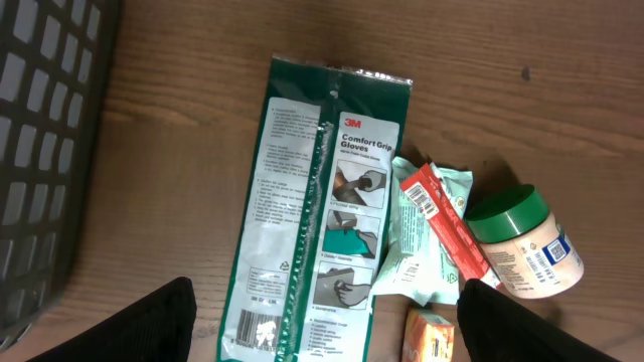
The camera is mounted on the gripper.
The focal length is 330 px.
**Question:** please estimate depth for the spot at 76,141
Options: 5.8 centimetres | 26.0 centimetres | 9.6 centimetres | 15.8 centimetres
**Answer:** 26.0 centimetres

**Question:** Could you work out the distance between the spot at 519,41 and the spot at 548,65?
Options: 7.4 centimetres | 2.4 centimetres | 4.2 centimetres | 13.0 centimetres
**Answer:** 4.2 centimetres

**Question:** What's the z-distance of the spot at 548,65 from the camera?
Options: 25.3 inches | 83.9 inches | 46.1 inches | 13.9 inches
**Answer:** 13.9 inches

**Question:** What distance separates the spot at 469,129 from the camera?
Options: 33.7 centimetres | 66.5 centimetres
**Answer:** 33.7 centimetres

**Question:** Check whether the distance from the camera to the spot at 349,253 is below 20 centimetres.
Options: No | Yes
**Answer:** No

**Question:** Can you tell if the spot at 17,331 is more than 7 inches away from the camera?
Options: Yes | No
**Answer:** Yes

